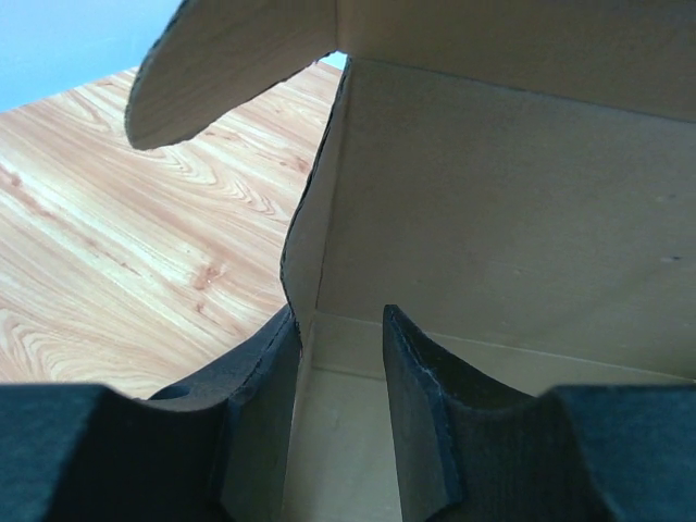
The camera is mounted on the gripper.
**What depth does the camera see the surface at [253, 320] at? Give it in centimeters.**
32.6 centimeters, roughly.

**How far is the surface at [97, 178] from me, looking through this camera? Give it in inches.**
About 15.8 inches.

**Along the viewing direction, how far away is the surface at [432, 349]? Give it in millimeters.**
Close to 103 millimeters.

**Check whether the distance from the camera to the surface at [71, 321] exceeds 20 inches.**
nope

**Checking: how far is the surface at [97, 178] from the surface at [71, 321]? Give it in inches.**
Just about 6.4 inches.

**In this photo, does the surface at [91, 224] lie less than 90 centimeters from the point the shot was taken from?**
yep

